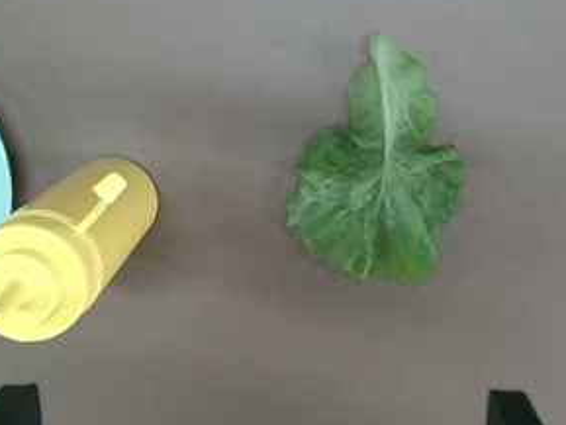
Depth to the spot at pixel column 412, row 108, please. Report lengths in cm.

50.0

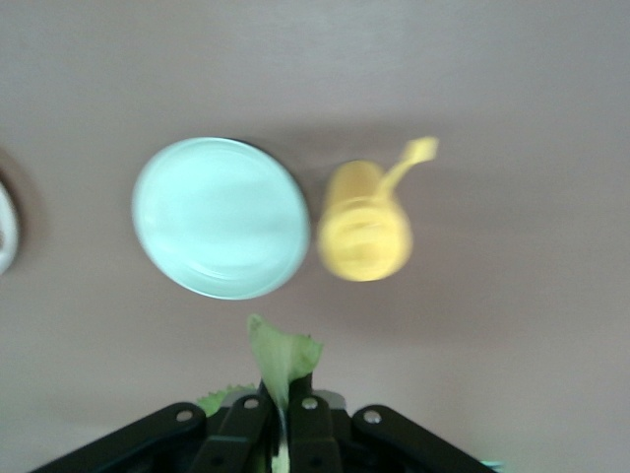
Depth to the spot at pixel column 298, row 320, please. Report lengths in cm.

51.7

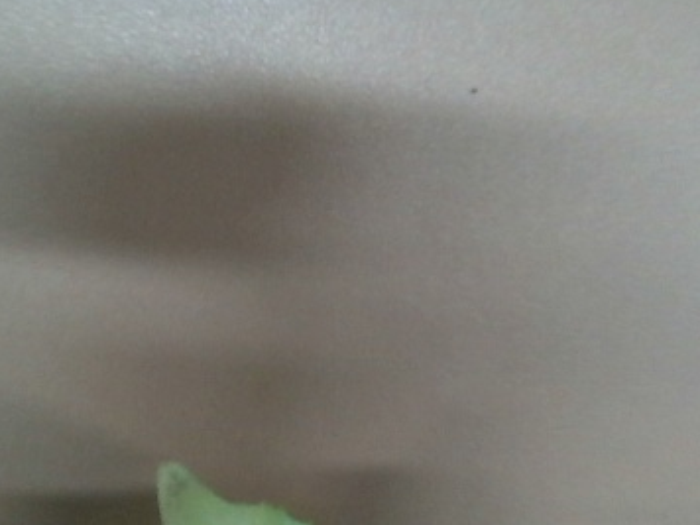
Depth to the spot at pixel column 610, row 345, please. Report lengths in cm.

17.7

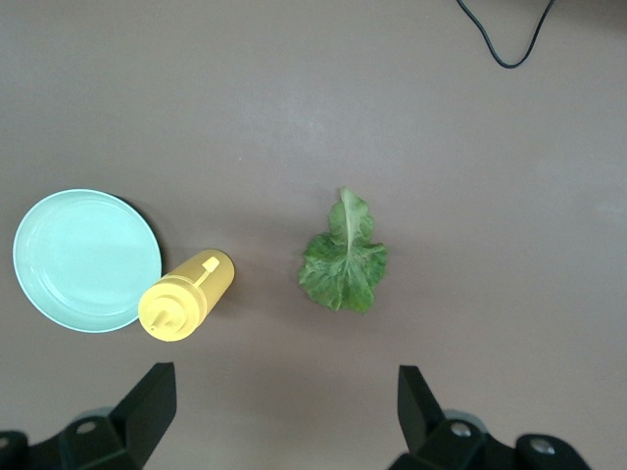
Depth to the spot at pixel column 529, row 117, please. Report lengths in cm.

50.0

